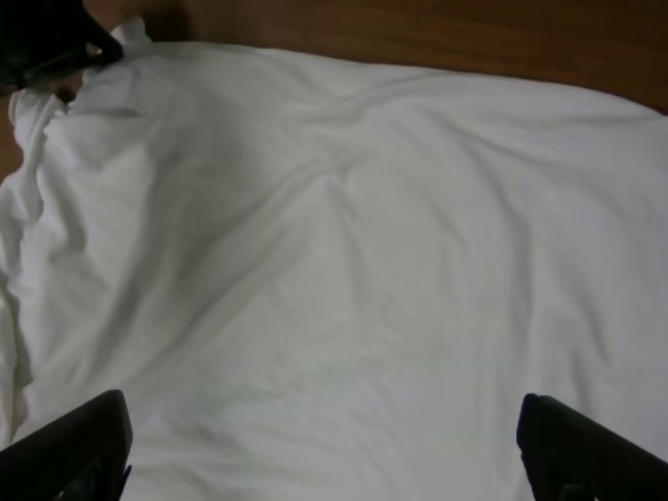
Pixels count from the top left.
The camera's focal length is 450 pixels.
<question>Estimate the camera's range to the surface at (487,380).
Options: 52.1 centimeters | 32.0 centimeters</question>
<answer>32.0 centimeters</answer>
<question>At what distance from the camera does the surface at (419,75) appear?
Options: 23.9 centimeters | 35.6 centimeters</question>
<answer>35.6 centimeters</answer>
<question>how far away is the surface at (657,92) from the camera in this shot
Options: 45.7 centimeters | 20.7 centimeters | 30.7 centimeters</question>
<answer>30.7 centimeters</answer>
<question>Between the surface at (313,383) and the surface at (487,380), how far is it?
Options: 21.3 centimeters | 13.1 centimeters</question>
<answer>13.1 centimeters</answer>
<question>please estimate depth for the surface at (313,383)
Options: 57.2 centimeters | 92.2 centimeters | 35.5 centimeters</question>
<answer>35.5 centimeters</answer>
<question>If I'm looking through this camera, how far away is the surface at (304,397)?
Options: 35.6 centimeters | 71.2 centimeters</question>
<answer>35.6 centimeters</answer>
<question>How much depth separates the surface at (466,280) from the surface at (203,80)?
Options: 1.8 centimeters | 3.8 centimeters | 8.2 centimeters | 17.7 centimeters</question>
<answer>8.2 centimeters</answer>
<question>In the actual world, the surface at (657,92) is how far from the surface at (466,280)?
Options: 18.3 centimeters | 8.9 centimeters | 37.5 centimeters</question>
<answer>18.3 centimeters</answer>
